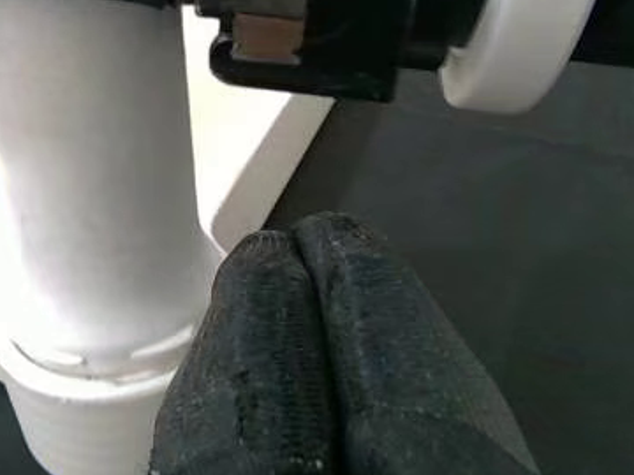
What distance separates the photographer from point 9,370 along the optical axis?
0.16m

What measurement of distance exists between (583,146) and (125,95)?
26.5 centimetres

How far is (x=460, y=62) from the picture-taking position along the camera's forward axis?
0.09m

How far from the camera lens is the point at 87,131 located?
12.5 cm

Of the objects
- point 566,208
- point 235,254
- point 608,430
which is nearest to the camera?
point 235,254

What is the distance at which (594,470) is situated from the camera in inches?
7.97

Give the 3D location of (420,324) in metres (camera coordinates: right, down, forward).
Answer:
(0.010, 0.008, 0.070)

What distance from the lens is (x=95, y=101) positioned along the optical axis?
0.12 m

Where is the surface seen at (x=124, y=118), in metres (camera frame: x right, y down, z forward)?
(-0.035, -0.022, 0.127)

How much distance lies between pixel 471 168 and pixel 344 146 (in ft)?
0.19

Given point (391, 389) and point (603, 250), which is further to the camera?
point (603, 250)

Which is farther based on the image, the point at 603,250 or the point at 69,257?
the point at 603,250

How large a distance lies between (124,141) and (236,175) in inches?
4.26

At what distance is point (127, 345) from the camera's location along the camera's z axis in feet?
0.51

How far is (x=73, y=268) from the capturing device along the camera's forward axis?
0.14 meters

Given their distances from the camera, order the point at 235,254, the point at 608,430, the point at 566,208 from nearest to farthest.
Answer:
1. the point at 235,254
2. the point at 608,430
3. the point at 566,208

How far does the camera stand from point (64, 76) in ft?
0.38

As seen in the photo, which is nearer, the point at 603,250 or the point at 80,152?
the point at 80,152

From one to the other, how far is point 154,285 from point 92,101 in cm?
4.7

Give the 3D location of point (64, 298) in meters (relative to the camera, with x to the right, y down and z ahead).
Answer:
(-0.054, 0.013, 0.151)

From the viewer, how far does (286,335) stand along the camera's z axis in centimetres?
6.9
